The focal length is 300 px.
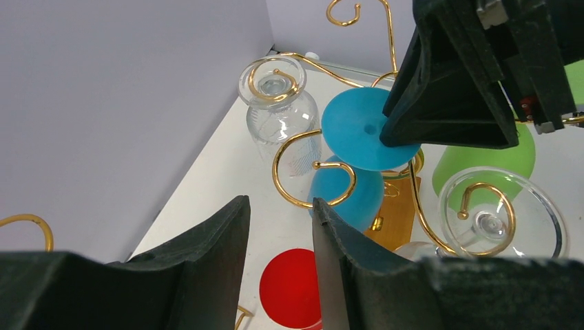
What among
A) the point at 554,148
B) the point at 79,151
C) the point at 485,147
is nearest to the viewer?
the point at 485,147

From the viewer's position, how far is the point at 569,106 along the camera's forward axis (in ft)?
0.410

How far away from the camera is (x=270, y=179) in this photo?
0.586 metres

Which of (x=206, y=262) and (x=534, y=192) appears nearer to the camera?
(x=206, y=262)

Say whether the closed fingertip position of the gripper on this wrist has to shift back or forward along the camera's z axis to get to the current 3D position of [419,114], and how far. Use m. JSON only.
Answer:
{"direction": "forward", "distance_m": 0.023}

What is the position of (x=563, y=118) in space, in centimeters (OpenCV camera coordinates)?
(13.8, -2.5, 14.9)

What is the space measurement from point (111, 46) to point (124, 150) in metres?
0.157

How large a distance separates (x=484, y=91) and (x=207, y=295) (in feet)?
0.444

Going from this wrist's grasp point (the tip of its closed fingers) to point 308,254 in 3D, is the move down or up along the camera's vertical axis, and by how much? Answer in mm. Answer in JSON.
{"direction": "down", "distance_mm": 81}

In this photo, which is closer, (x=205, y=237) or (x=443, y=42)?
(x=205, y=237)

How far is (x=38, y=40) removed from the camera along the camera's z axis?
1.063 feet

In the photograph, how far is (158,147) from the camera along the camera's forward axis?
54.3 cm

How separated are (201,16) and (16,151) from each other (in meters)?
0.362

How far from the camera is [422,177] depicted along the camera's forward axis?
0.547m

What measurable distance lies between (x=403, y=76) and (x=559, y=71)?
8.8 centimetres

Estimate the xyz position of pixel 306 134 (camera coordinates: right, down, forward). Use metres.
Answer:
(0.012, -0.025, 0.219)

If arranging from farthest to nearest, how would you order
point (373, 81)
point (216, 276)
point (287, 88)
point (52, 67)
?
point (373, 81) → point (52, 67) → point (287, 88) → point (216, 276)

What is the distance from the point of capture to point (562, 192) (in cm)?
50.1

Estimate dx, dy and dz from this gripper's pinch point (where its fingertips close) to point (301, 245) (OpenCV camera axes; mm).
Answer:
(25, 116, 364)

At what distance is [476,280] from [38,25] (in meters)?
0.445

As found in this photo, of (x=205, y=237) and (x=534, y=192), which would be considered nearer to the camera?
(x=205, y=237)

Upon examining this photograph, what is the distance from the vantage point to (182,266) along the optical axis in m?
0.062

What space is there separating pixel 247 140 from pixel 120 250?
31.9 cm

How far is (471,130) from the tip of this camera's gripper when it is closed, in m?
0.117

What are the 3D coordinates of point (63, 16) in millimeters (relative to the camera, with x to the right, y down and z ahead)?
(-261, -176, 339)

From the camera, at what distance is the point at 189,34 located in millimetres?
528

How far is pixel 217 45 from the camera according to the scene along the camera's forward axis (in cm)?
60.5
